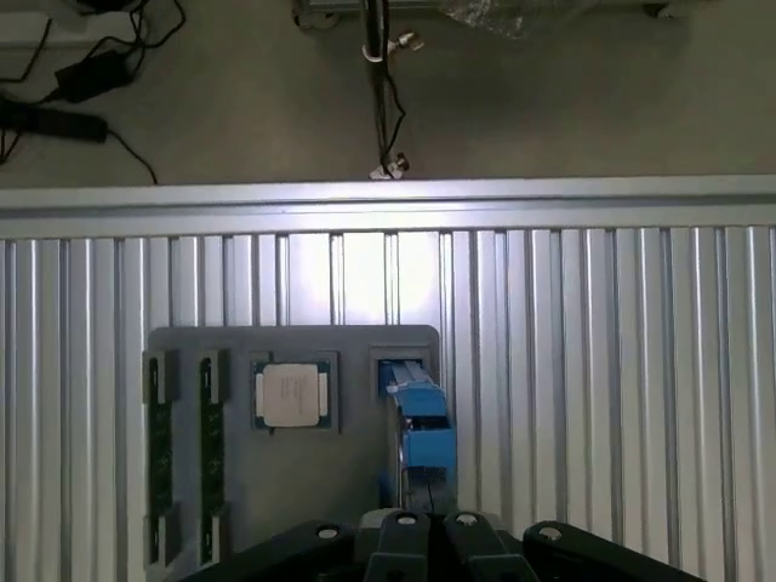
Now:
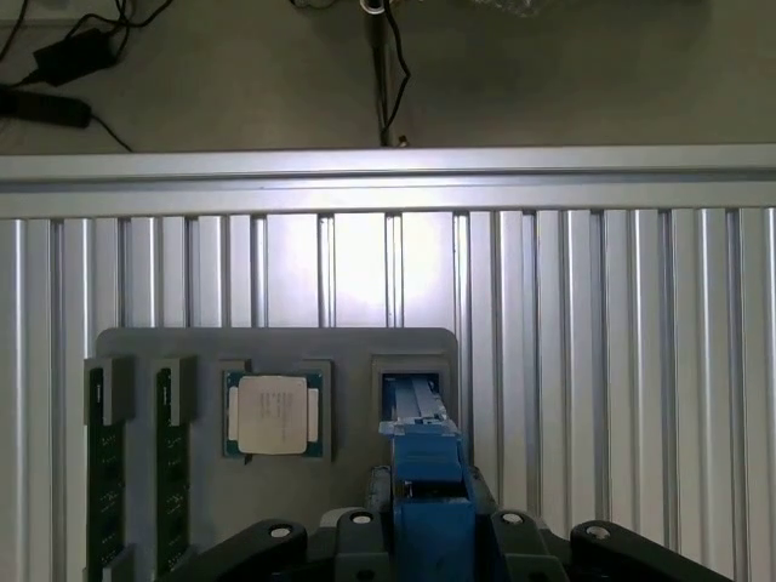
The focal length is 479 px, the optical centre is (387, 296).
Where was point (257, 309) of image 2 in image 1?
[281, 311]
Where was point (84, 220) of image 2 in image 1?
[140, 238]
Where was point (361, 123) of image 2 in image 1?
[362, 138]
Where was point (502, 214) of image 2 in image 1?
[479, 233]
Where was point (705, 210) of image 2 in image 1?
[644, 229]
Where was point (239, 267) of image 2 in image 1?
[265, 276]
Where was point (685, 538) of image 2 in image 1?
[629, 497]
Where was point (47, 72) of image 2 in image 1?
[67, 90]
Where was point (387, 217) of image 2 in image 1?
[386, 235]
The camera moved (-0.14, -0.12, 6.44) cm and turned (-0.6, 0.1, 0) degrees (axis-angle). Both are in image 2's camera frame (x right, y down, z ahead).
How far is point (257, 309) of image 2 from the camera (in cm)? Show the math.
In image 1: (281, 311)
Lens distortion: small
Without the rotation = (281, 311) rotated by (0.6, -0.1, 0) degrees = (280, 306)
Disparity in x = 280 - 257 = 23 px
Pixels from centre = 280 - 387 = -107 px
Depth = (focal length * move right - pixels from centre * move ahead) / disparity = (479 * (-0.14) - (-107) * 6.44) / 23 = (-67.06 - (-689.08)) / 23 = 622.02 / 23 = 27.0 cm
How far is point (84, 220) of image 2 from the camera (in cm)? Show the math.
In image 1: (140, 238)
Lens distortion: small
Without the rotation = (140, 238) rotated by (0.6, -0.1, 0) degrees = (139, 233)
Disparity in x = 139 - 84 = 55 px
Pixels from centre = 139 - 387 = -248 px
Depth = (focal length * move right - pixels from centre * move ahead) / disparity = (479 * (-0.14) - (-248) * 6.44) / 55 = (-67.06 - (-1597.12)) / 55 = 1530.06 / 55 = 27.8 cm
